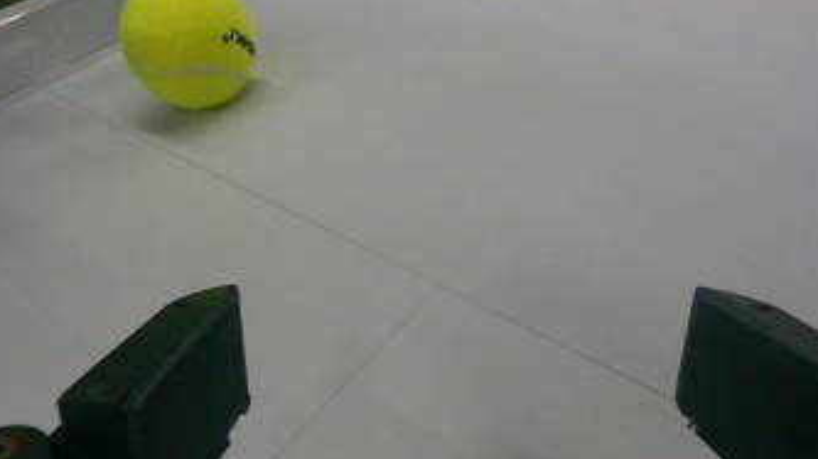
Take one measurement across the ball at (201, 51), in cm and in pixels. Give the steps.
Real span ≈ 6.3 cm
Endpoints: (124, 51), (254, 51)
Apparent span = 254 - 124 = 130 px
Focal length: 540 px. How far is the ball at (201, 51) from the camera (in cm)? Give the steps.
Depth = focal length * real span / apparent span = 540 * 6.3 / 130 = 26.2 cm
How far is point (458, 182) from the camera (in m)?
0.23
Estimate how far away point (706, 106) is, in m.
0.24
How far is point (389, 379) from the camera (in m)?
0.17
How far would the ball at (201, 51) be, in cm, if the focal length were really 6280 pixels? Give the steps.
Depth = focal length * real span / apparent span = 6280 * 6.3 / 130 = 304.3 cm
